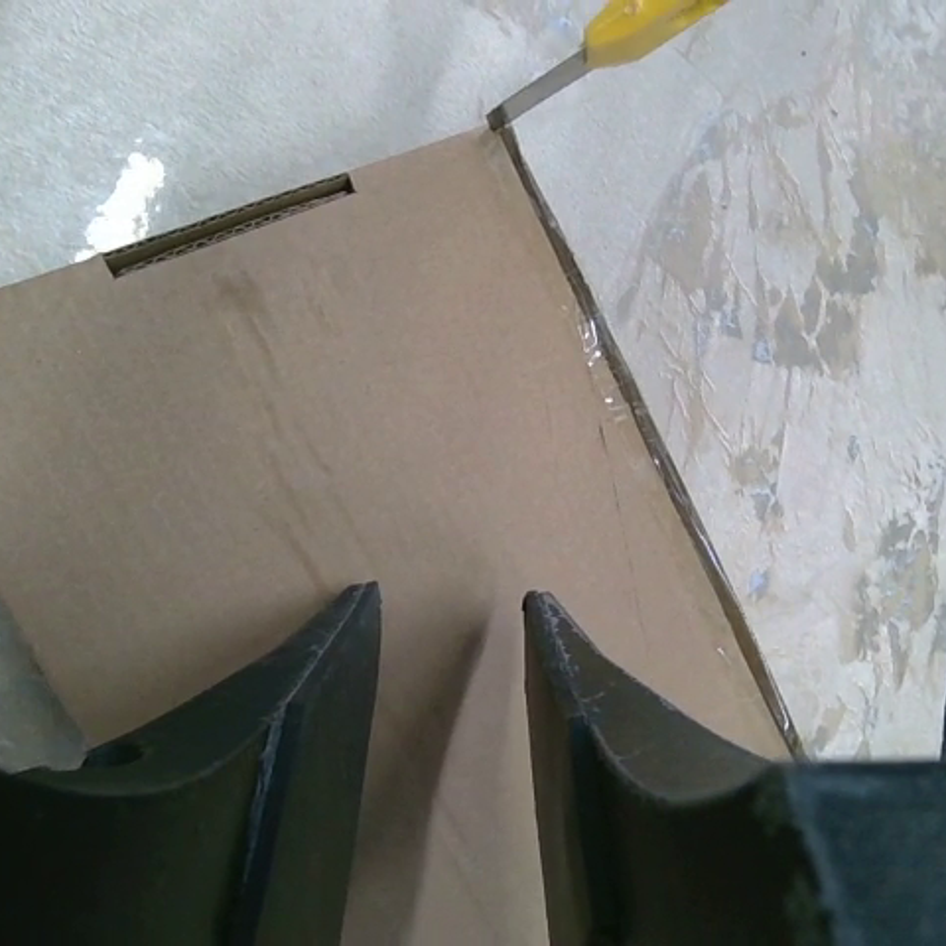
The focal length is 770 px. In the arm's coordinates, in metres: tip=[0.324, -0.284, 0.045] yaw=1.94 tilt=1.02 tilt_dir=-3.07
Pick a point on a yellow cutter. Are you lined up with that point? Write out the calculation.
Yellow cutter: pixel (608, 38)
Where the gripper would land if lowered vertically: (429, 603)
Error right in the image ≈ 0.016 m
Error up in the image ≈ 0.102 m
Image right, in the arm's axes = (cos(yaw), sin(yaw)) = (cos(1.94), sin(1.94)) = (-0.361, 0.933)
Image up, in the arm's axes = (-sin(yaw), cos(yaw)) = (-0.933, -0.361)
Move = error right · image right + error up · image up = 0.016 · (-0.361, 0.933) + 0.102 · (-0.933, -0.361) = (-0.101, -0.022) m
Goal = tip + move = (0.324, -0.284) + (-0.101, -0.022) = (0.223, -0.306) m
Length of the move = √((-0.101)² + (-0.022)²) = 0.103 m
Lined up (within 0.02 m)? 0.103 ≥ 0.02, so no
